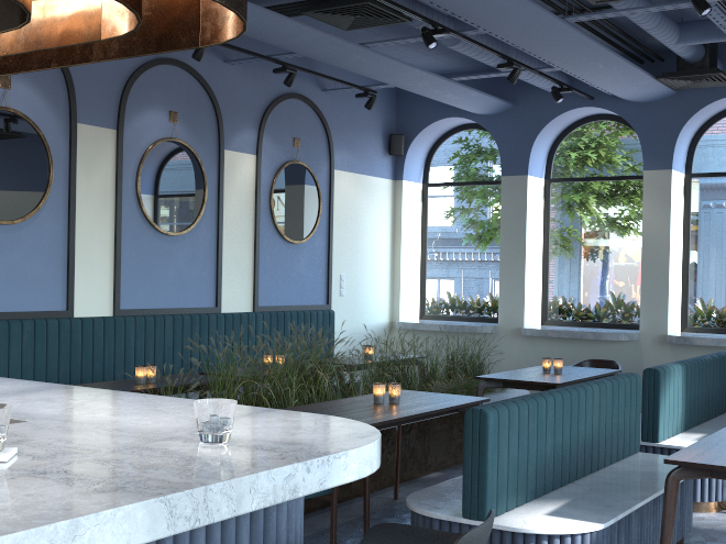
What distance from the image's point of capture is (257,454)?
90.6 inches

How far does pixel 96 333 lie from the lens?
7.81 meters

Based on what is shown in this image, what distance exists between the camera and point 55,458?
221 cm

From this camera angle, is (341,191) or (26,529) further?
(341,191)

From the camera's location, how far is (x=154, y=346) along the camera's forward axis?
8.36m

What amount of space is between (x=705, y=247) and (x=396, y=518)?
18.3ft

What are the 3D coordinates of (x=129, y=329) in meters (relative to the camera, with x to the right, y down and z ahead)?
(-1.93, 0.47, 8.10)

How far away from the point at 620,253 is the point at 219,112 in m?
4.64

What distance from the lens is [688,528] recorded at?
555 centimetres

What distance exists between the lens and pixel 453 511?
4.47 m

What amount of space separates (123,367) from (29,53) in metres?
5.01

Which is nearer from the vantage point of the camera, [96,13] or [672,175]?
[96,13]

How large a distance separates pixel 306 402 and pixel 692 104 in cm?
539

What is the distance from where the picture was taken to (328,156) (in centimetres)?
1057

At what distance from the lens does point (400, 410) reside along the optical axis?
561cm

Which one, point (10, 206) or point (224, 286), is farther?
point (224, 286)

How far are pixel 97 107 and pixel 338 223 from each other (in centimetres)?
349

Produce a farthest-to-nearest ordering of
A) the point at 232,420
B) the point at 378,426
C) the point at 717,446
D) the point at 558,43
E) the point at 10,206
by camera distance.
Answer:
the point at 558,43, the point at 10,206, the point at 378,426, the point at 717,446, the point at 232,420

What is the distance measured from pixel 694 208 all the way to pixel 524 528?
6917 millimetres

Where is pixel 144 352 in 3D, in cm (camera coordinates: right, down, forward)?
(-184, 68, 826)

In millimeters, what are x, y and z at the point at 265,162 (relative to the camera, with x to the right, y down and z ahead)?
(-961, -1086, 9681)

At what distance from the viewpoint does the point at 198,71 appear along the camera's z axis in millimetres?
8861

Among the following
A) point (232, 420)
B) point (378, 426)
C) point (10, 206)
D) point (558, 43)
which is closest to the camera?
point (232, 420)
